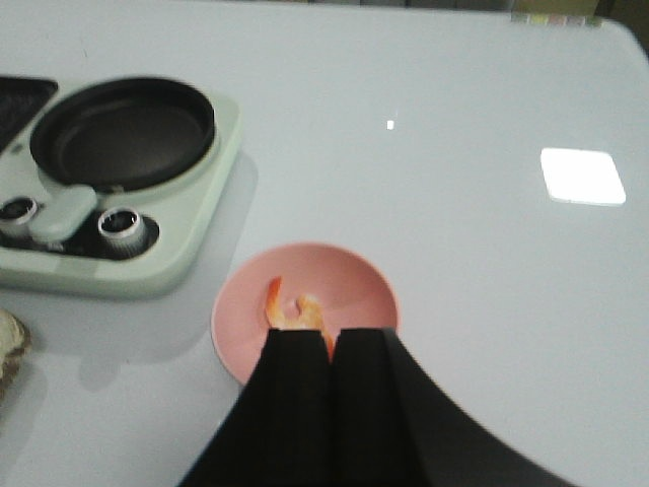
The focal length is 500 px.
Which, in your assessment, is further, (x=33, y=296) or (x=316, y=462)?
(x=33, y=296)

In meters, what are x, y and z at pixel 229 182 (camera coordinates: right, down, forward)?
(-0.098, -0.053, 0.533)

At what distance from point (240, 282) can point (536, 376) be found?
0.24m

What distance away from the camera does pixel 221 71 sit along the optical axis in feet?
2.21

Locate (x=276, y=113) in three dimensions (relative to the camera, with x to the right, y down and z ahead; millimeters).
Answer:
(-56, -146, 615)

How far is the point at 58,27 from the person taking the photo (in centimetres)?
75.4

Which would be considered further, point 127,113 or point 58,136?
point 127,113

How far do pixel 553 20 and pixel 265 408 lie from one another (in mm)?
851

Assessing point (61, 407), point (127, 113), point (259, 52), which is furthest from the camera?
point (259, 52)

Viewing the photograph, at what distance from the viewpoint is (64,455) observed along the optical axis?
35.2 centimetres

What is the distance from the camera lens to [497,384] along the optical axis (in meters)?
0.39

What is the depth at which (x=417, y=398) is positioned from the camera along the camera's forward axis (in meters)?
0.09

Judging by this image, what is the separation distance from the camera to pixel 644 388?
15.14 inches

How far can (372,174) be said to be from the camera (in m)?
0.54

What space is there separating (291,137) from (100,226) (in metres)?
0.26

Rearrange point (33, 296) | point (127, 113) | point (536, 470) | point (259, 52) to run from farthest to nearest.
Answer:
point (259, 52)
point (127, 113)
point (33, 296)
point (536, 470)

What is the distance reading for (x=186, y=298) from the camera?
1.431 ft

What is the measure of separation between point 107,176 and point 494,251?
36.2 centimetres

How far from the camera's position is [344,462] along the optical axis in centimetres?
7.7

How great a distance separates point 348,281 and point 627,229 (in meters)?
0.29

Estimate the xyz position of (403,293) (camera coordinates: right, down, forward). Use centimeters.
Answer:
(7.2, 5.5, 44.0)

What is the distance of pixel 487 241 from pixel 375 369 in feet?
1.34
